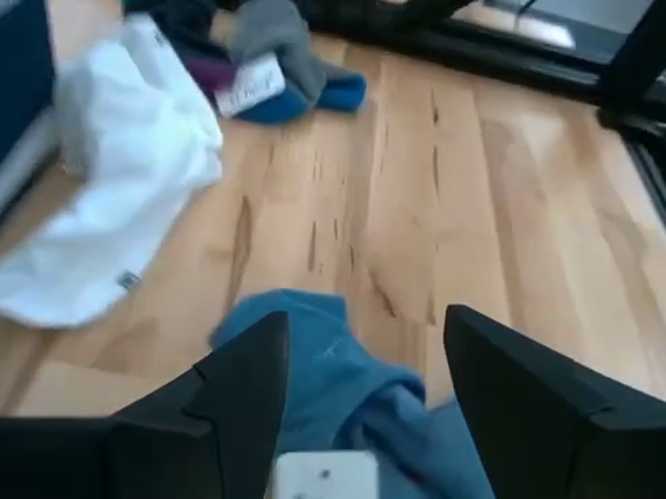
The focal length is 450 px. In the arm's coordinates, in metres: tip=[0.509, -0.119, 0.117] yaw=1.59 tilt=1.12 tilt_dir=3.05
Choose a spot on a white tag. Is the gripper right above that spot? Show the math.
White tag: pixel (260, 83)
Going straight down, the gripper lands at: (312, 436)
Gap right in the image: about -0.043 m
Gap up in the image: about 0.243 m
Image right, in the arm's axes = (cos(yaw), sin(yaw)) = (cos(1.59), sin(1.59)) = (-0.019, 1.000)
Image up, in the arm's axes = (-sin(yaw), cos(yaw)) = (-1.000, -0.019)
Move = gap right * image right + gap up * image up = -0.043 * (-0.019, 1.000) + 0.243 * (-1.000, -0.019) = (-0.242, -0.048) m
New position = tip + move = (0.509, -0.119) + (-0.242, -0.048) = (0.267, -0.167) m
Distance to move = sqrt((-0.242)^2 + (-0.048)^2) = 0.247 m
Lined up (within 0.02 m)? 0.247 >= 0.02, so no
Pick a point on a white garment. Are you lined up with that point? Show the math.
White garment: pixel (136, 117)
Going straight down, the gripper lands at: (312, 436)
Gap right in the image: about -0.098 m
Gap up in the image: about 0.148 m
Image right, in the arm's axes = (cos(yaw), sin(yaw)) = (cos(1.59), sin(1.59)) = (-0.019, 1.000)
Image up, in the arm's axes = (-sin(yaw), cos(yaw)) = (-1.000, -0.019)
Move = gap right * image right + gap up * image up = -0.098 * (-0.019, 1.000) + 0.148 * (-1.000, -0.019) = (-0.146, -0.101) m
New position = tip + move = (0.509, -0.119) + (-0.146, -0.101) = (0.363, -0.220) m
Distance to move = sqrt((-0.146)^2 + (-0.101)^2) = 0.178 m
Lined up (within 0.02 m)? 0.178 >= 0.02, so no
